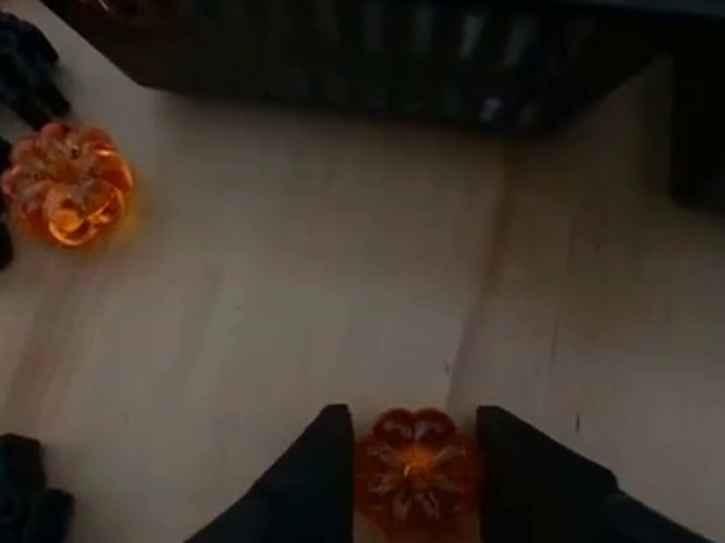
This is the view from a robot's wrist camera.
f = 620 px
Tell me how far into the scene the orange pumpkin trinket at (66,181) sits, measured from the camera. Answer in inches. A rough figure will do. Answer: Approximately 5 in
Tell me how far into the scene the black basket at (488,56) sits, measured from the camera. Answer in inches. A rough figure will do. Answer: Approximately 4 in
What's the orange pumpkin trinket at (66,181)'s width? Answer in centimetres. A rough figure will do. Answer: Approximately 2 cm
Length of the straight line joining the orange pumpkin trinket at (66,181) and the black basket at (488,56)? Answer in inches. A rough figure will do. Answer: Approximately 3 in
